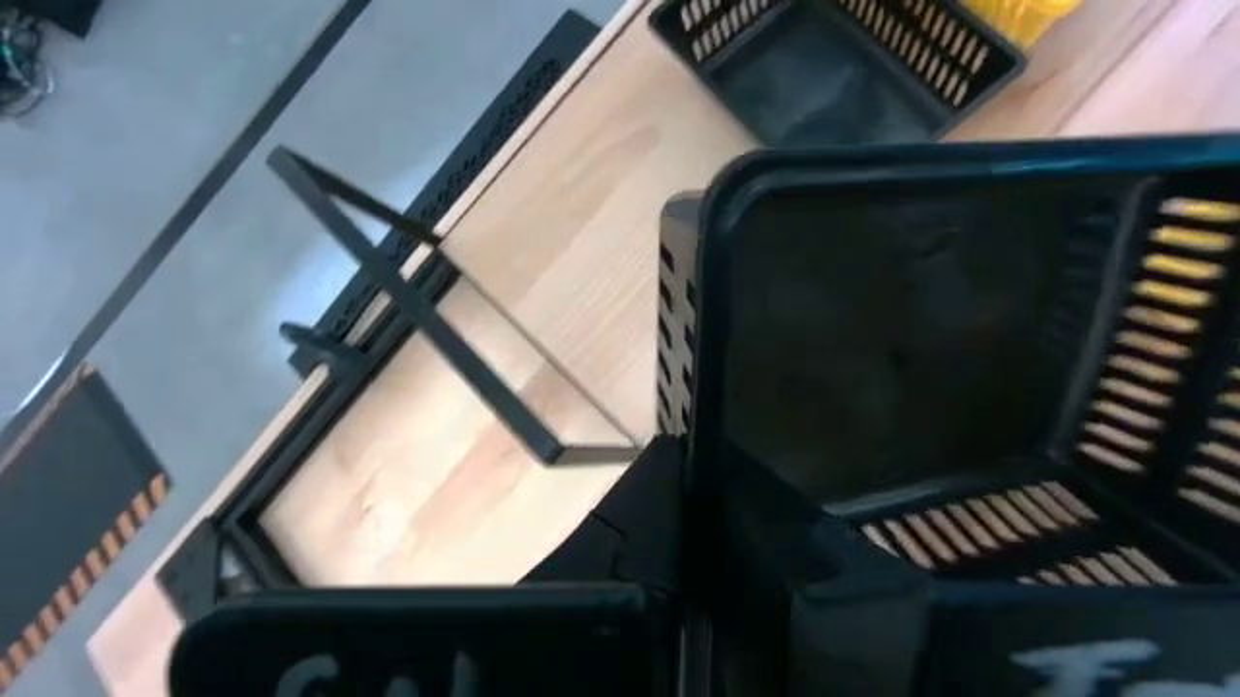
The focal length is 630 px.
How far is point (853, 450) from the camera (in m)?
0.172
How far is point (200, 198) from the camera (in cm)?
171.4
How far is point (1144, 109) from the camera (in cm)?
35.6
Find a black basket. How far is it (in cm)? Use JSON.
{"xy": [834, 70], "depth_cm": 37.0}
